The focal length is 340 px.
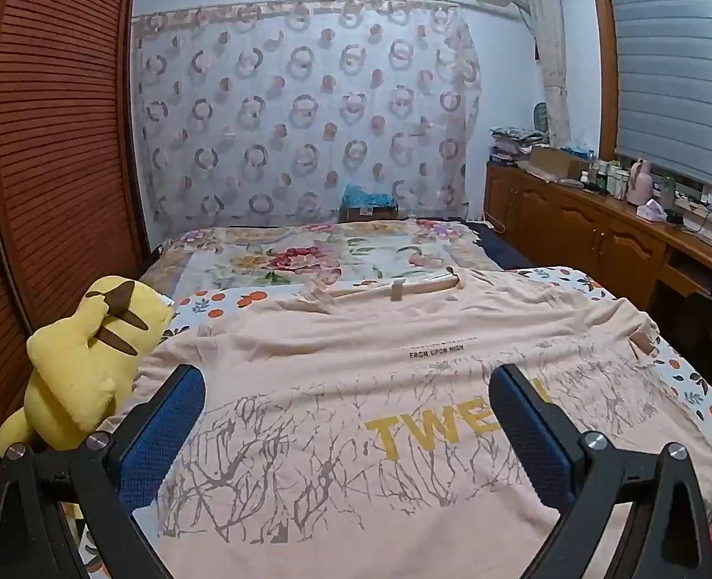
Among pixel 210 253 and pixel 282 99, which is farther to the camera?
pixel 282 99

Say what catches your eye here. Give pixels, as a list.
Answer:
- bed (697, 384)

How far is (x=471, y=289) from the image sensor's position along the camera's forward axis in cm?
47.6

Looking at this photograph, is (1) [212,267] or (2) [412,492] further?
(1) [212,267]

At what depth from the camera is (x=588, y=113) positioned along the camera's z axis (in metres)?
1.590

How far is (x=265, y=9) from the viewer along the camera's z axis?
5.069 ft

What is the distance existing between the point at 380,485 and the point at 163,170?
90.89 inches

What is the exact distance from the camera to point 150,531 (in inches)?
6.65

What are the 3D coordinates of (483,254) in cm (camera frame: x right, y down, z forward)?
(51.3, -13.8, 131.1)

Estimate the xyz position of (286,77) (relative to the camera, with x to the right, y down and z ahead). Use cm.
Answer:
(-42.4, -130.3, 179.4)

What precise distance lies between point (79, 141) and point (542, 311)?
4.003 ft

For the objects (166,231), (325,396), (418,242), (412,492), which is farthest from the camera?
(166,231)

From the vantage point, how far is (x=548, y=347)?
356 mm

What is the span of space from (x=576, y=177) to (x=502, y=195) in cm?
61.4

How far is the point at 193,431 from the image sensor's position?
0.256m

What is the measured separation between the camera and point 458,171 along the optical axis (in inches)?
87.48

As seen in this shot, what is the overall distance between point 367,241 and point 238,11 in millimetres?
1723

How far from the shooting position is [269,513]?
0.199m
